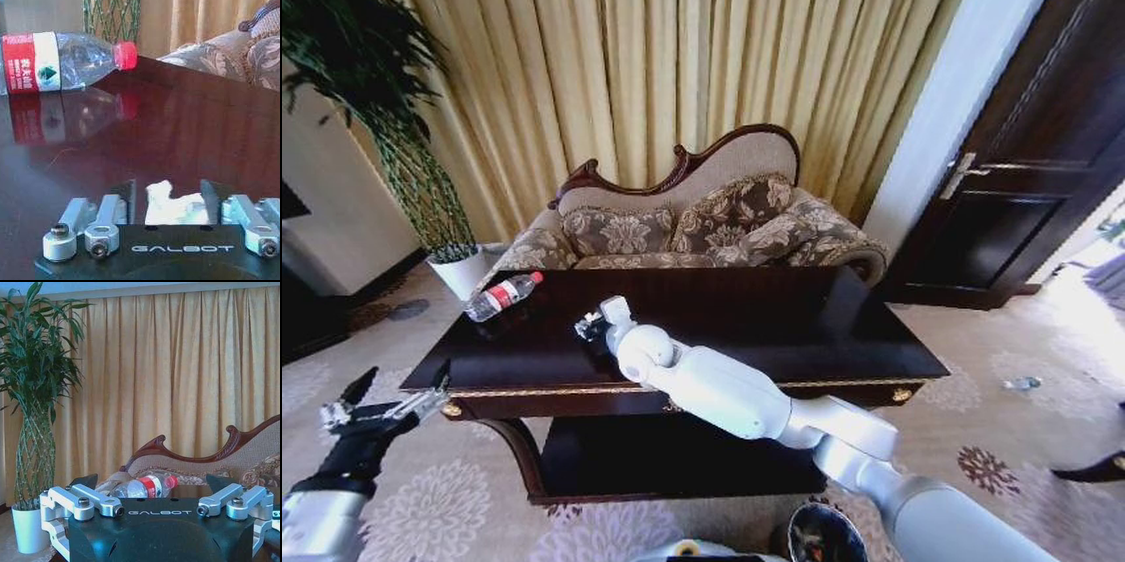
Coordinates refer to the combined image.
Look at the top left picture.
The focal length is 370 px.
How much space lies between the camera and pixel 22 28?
239.8cm

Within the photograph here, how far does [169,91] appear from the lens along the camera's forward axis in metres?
0.411

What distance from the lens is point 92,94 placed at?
0.406 m

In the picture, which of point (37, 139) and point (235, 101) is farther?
point (235, 101)

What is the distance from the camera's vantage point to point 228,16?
2204mm

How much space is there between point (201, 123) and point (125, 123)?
2.77 inches

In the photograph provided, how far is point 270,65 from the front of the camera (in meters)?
1.275

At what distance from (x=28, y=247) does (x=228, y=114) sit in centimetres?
22.5

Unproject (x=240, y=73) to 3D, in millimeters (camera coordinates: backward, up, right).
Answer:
(-1319, 243, 366)

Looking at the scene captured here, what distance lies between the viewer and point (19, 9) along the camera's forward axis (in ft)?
7.738

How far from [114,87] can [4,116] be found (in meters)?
0.125

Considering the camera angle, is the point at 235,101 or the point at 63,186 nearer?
the point at 63,186

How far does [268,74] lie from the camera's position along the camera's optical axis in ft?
4.218

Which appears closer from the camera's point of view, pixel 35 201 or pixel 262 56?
pixel 35 201

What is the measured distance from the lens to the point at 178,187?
0.262 metres

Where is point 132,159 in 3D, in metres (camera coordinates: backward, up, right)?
(-0.293, -0.015, -0.005)

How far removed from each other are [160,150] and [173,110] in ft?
0.251

